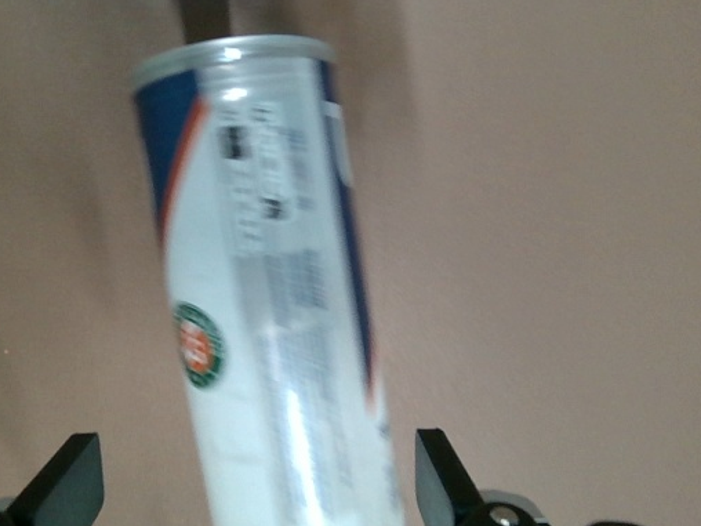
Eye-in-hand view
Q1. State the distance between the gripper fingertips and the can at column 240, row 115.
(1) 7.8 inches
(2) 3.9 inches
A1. 2

